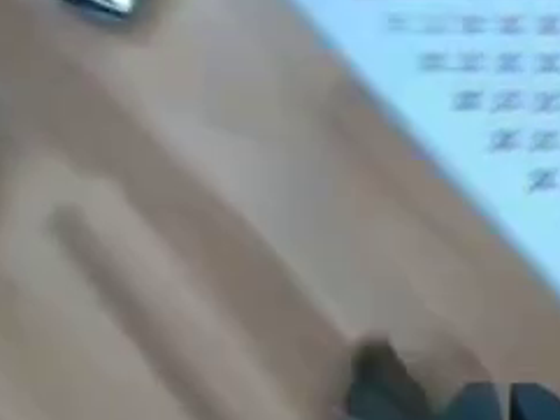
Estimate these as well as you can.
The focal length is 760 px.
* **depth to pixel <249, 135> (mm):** 409
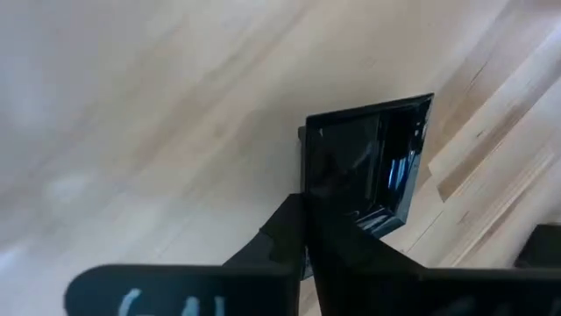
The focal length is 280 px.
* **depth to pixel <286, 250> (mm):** 63
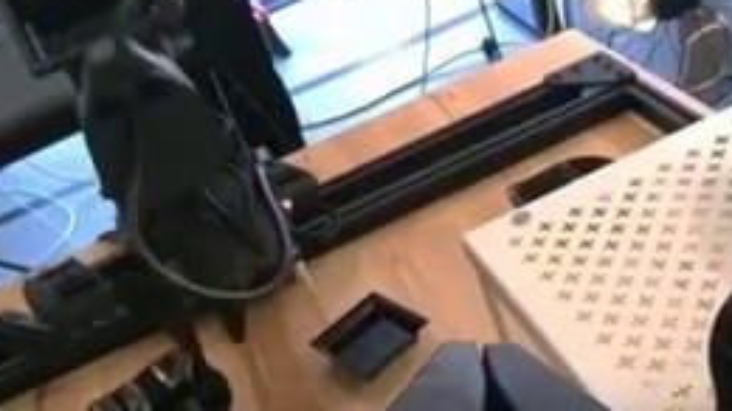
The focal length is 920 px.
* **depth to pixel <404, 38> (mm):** 3279
